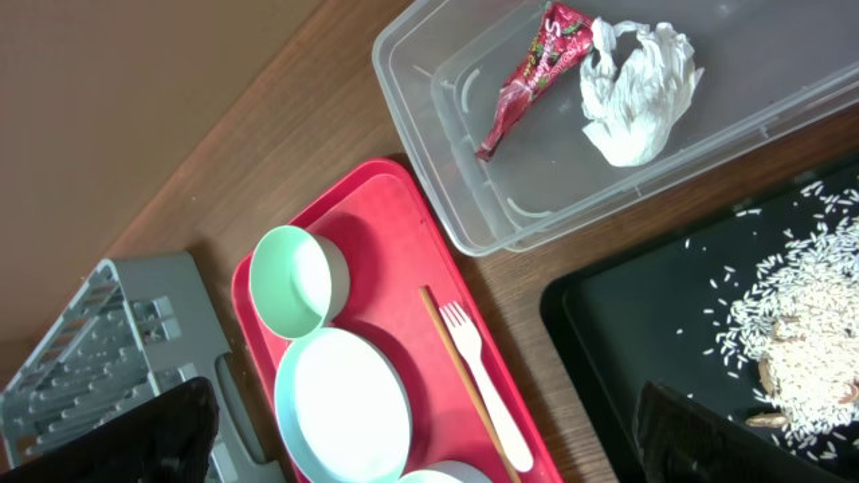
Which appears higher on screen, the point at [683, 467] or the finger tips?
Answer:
The finger tips are higher in the picture.
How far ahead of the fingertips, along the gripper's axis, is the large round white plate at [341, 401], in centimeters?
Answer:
The large round white plate at [341, 401]: 28.9 centimeters.
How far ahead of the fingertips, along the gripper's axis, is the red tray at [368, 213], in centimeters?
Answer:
The red tray at [368, 213]: 35.5 centimeters.
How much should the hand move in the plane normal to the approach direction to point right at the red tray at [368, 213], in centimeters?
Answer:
You'd move 6.2 centimeters left and 9.4 centimeters down.
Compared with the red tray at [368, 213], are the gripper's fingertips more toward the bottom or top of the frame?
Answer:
The gripper's fingertips are closer to the bottom edge than the red tray at [368, 213].
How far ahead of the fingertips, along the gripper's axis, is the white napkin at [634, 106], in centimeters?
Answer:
The white napkin at [634, 106]: 23.9 centimeters.
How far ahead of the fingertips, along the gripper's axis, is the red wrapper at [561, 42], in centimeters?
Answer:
The red wrapper at [561, 42]: 30.4 centimeters.
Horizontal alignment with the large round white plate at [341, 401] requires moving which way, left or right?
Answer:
Left, as far as I can tell.
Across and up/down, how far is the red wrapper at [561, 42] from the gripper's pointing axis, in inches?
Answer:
You'd move 4.1 inches right and 2.8 inches up.
